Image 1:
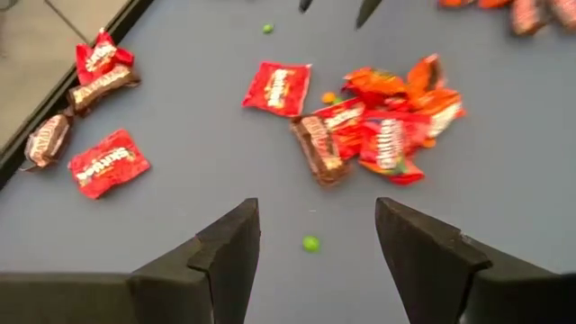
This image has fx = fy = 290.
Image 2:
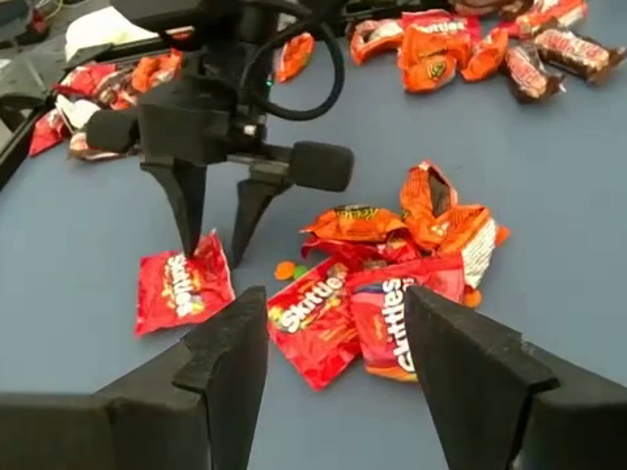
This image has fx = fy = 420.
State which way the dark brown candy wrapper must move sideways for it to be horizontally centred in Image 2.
left
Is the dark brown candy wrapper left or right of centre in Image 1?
left
